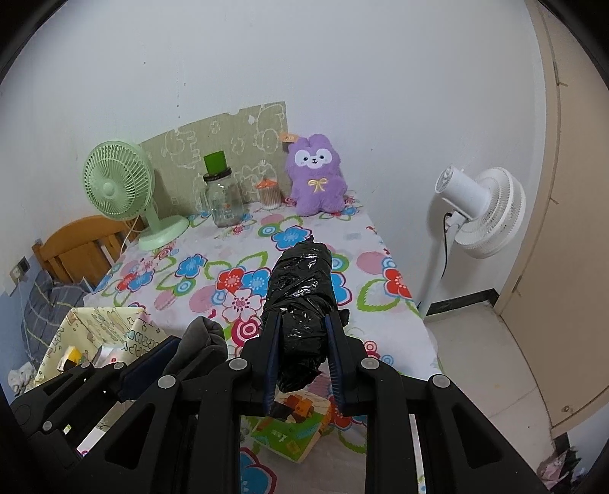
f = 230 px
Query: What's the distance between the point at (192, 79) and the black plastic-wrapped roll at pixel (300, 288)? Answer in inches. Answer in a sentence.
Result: The vector from the point at (192, 79) to the black plastic-wrapped roll at pixel (300, 288) has a length of 26.1 inches.
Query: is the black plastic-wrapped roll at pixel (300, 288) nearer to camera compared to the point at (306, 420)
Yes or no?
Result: yes
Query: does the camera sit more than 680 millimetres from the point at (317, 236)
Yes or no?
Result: no
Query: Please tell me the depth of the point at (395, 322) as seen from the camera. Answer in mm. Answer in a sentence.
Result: The estimated depth of the point at (395, 322) from the camera is 284 millimetres.
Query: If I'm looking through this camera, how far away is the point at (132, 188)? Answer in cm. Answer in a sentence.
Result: The camera is separated from the point at (132, 188) by 41.1 centimetres.
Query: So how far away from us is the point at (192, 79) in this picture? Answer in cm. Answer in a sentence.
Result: The point at (192, 79) sits 44.2 centimetres from the camera.
